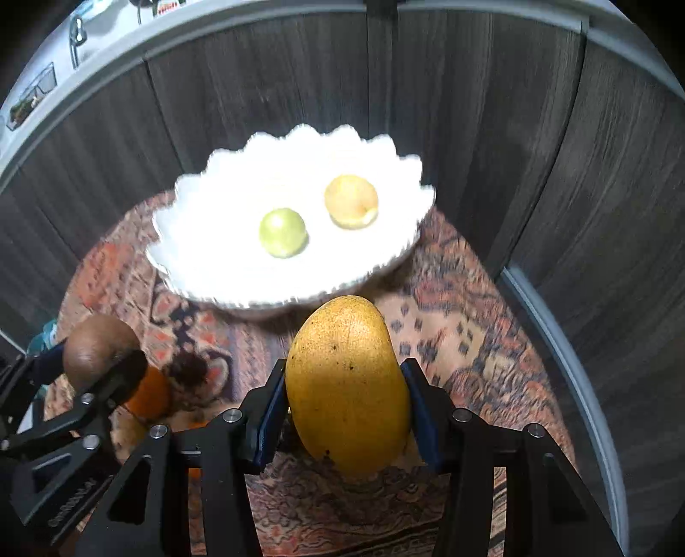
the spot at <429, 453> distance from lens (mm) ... 70
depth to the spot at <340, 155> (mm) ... 304
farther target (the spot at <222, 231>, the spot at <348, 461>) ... spot at <222, 231>
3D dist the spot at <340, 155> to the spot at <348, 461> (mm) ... 324
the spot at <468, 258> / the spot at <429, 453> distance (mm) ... 226
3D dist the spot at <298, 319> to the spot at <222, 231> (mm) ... 149
